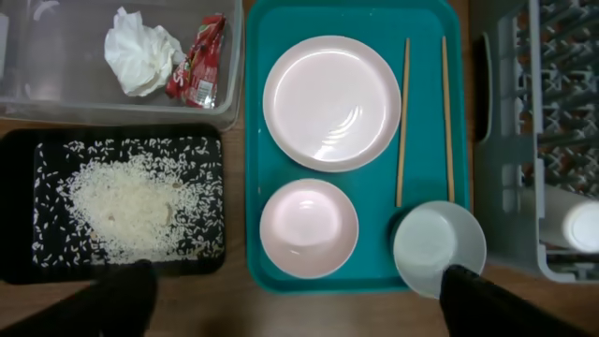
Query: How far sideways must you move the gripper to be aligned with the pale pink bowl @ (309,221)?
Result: right: 0.5 inches
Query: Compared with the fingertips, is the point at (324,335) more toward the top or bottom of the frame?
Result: bottom
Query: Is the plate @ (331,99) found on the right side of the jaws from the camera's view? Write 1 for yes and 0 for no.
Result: 1
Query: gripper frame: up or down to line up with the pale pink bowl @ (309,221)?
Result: down
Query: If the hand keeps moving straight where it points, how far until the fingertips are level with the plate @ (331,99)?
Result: 13.9 inches
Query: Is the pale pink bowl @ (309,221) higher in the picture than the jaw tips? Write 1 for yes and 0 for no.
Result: 1
